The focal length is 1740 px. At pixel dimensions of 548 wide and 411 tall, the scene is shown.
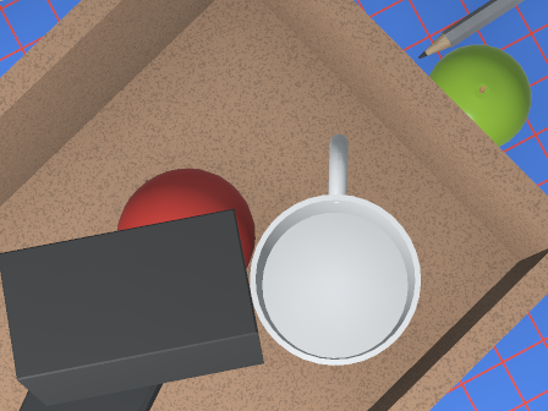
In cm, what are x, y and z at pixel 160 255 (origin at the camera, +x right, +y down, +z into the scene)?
(-5.3, 2.3, 82.5)

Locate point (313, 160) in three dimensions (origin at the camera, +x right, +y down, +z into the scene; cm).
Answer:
(2.3, -2.6, 100.9)

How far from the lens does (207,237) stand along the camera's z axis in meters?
0.826

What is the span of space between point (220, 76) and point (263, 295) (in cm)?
13.0

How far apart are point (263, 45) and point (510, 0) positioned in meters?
0.146

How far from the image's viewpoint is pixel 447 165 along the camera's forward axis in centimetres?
92.8

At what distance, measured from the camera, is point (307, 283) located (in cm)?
100.0

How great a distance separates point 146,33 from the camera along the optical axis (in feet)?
3.114

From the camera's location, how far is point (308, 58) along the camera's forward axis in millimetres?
1014

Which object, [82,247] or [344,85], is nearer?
[82,247]

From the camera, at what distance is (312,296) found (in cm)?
99.9

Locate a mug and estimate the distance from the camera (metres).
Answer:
(335, 274), 0.999 metres

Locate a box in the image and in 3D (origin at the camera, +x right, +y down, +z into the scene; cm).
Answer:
(130, 308), at (-6.7, 4.8, 81.9)

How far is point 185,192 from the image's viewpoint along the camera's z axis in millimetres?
940

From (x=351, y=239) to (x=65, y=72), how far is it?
0.211 m

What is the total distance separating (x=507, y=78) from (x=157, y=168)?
0.209 metres

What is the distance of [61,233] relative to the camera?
1011 mm

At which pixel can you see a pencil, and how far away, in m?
(497,6), 1.005 m
